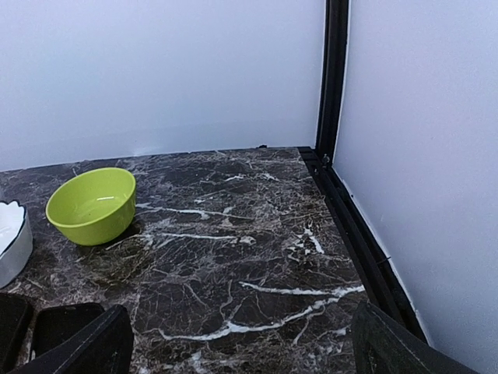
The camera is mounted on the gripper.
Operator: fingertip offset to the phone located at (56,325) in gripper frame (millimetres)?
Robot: Left by 165 millimeters, then down by 99 millimeters, then forward by 43 millimeters
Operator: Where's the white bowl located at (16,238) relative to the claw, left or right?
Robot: Left
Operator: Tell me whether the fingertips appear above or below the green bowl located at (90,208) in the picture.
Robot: Below
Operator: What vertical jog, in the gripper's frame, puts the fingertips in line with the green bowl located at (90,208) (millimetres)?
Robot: Down by 68 millimeters
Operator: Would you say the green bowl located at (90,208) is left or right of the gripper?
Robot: Left
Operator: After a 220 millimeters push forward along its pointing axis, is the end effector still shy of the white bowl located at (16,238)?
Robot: Nope
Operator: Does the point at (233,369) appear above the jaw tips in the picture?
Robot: Nope
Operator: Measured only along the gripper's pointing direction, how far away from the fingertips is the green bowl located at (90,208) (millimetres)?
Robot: Approx. 202 millimeters
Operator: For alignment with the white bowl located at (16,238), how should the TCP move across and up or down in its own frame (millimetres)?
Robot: Left by 249 millimeters, then down by 56 millimeters
